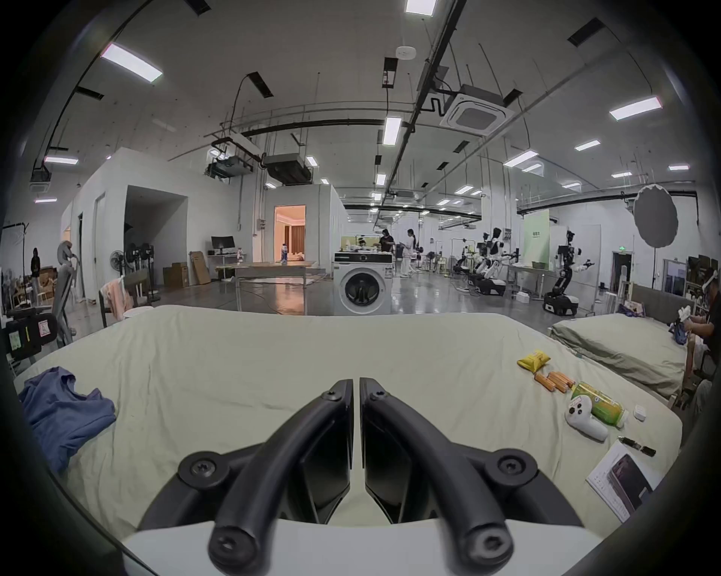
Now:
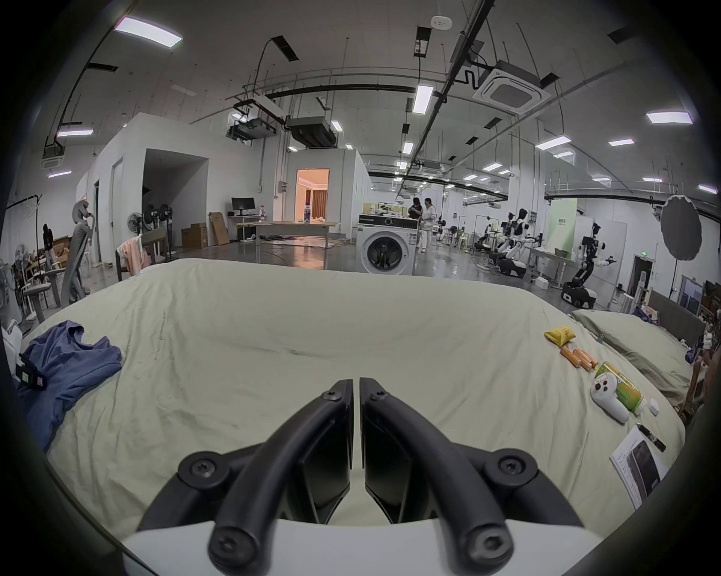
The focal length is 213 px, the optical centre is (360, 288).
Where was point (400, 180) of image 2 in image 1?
[376, 211]
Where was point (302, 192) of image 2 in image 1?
[281, 229]
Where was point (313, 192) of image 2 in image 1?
[292, 228]
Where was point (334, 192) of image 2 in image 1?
[312, 227]
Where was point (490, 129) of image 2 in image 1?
[459, 152]
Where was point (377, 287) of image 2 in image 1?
[350, 331]
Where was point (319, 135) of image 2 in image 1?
[294, 172]
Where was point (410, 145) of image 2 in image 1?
[383, 176]
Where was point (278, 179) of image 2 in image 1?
[256, 217]
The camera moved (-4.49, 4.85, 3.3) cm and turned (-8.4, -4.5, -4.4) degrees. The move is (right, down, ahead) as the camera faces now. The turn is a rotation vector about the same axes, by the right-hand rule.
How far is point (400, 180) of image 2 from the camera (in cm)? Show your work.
In image 1: (376, 211)
Lens distortion: too large to triangulate
Estimated depth ≈ 711.1 cm
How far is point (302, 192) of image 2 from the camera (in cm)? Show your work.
In image 1: (281, 229)
Lens distortion: too large to triangulate
Estimated depth ≈ 682.7 cm
